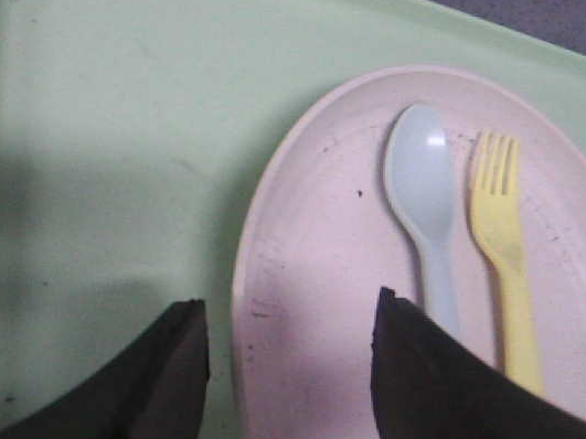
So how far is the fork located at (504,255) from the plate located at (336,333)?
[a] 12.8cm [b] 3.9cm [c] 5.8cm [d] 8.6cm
[d] 8.6cm
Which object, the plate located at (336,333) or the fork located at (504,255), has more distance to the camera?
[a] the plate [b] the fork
[b] the fork
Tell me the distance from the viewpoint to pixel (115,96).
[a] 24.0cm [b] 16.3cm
[b] 16.3cm
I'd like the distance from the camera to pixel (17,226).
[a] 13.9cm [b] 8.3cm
[a] 13.9cm
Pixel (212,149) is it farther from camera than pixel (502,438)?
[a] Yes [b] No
[a] Yes
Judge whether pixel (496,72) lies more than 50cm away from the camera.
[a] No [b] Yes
[a] No
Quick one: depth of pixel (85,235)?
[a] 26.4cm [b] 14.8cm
[b] 14.8cm
